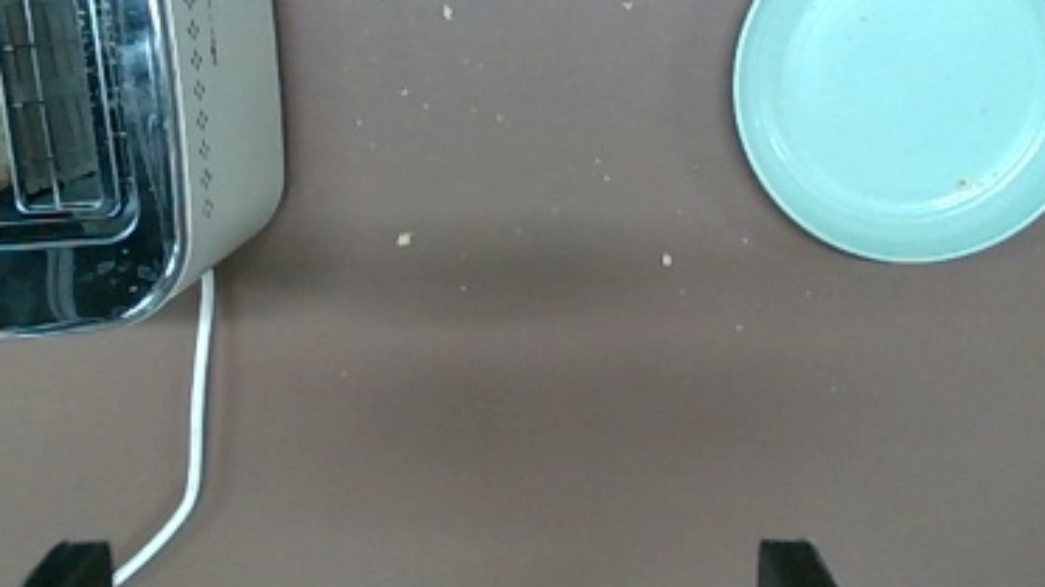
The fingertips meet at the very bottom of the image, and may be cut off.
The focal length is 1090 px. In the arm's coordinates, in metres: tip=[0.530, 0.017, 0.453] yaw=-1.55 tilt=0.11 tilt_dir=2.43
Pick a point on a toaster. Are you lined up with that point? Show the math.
Toaster: at (206, 29)
Going straight down, the gripper lands at: (552, 123)
Error right in the picture ~ -0.150 m
Error up in the picture ~ 0.063 m
Picture right, in the arm's axes = (cos(yaw), sin(yaw)) = (cos(-1.55), sin(-1.55)) = (0.021, -1.000)
Picture up, in the arm's axes = (-sin(yaw), cos(yaw)) = (1.000, 0.021)
Move = error right * picture right + error up * picture up = -0.150 * (0.021, -1.000) + 0.063 * (1.000, 0.021) = (0.060, 0.151) m
New position = tip + move = (0.530, 0.017) + (0.060, 0.151) = (0.590, 0.168) m
Distance to move = sqrt(0.060**2 + 0.151**2) = 0.162 m
Lined up (within 0.02 m)? 0.162 >= 0.02, so no
